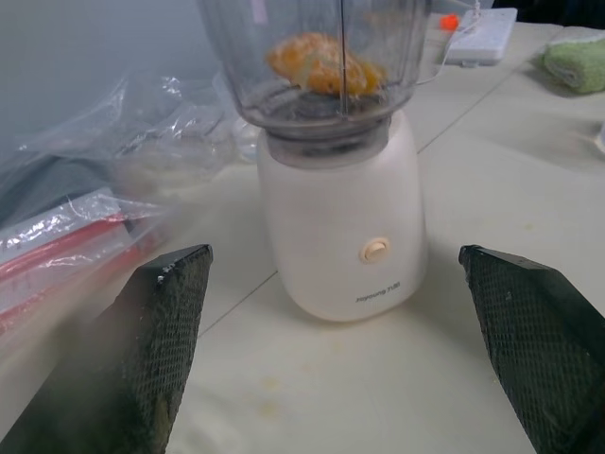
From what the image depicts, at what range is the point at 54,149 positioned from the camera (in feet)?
1.579

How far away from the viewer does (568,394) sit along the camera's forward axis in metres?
0.062

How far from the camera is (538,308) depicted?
0.070 meters

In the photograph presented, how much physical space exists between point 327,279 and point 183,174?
0.977 feet

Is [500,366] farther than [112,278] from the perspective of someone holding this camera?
No

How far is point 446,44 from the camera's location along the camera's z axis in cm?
66.7

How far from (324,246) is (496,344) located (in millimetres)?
189

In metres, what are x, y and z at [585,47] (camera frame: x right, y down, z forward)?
(0.391, -0.250, 0.506)

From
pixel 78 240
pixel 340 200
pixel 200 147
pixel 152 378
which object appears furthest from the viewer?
pixel 200 147

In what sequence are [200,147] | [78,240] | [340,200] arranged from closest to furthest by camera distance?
[340,200] < [78,240] < [200,147]

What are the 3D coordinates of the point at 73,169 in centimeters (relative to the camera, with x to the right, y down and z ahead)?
(-29.6, -7.7, 47.9)

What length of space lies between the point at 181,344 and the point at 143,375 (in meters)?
0.015

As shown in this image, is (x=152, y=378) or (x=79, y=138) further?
(x=79, y=138)

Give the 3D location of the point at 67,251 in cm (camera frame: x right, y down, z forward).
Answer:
(-24.8, 2.4, 39.2)

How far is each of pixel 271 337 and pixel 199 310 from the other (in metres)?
0.241

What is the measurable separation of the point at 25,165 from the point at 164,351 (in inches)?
22.68

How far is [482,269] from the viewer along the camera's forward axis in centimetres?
9.0

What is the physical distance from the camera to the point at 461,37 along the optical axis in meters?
0.627

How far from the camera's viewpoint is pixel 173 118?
522mm

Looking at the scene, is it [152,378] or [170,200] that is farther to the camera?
[170,200]

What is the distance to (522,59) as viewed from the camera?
23.23 inches

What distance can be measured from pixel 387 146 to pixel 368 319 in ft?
0.489

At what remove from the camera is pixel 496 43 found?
59.2 cm
